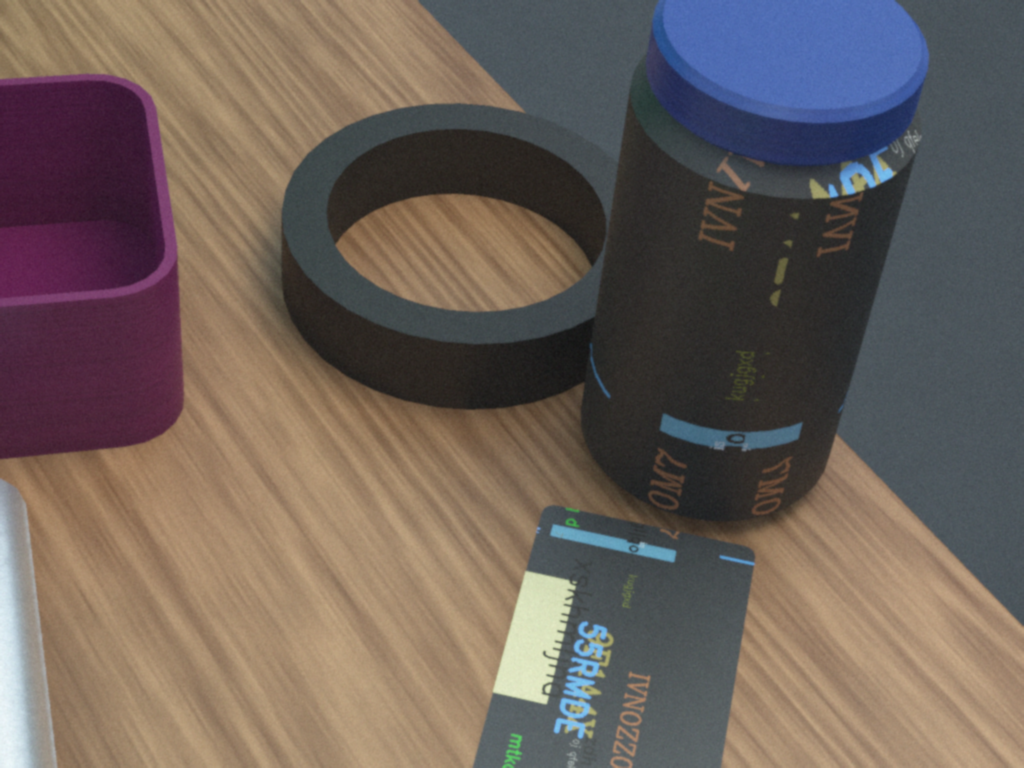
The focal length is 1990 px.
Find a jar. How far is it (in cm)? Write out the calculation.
Position in the image: (747, 245)
Edges: (608, 231), (881, 273)
Apparent size = √((881 − 608)² + (273 − 231)²) = 276 px
Physical size ≈ 6.3 cm
Distance = focal length × physical size / apparent size = 1990 × 6.3 / 276 = 45.4 cm
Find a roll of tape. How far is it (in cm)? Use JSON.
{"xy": [430, 337], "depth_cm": 50.4}
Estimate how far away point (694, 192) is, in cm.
42.6
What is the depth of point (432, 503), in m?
0.497
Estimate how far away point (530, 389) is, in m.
0.521
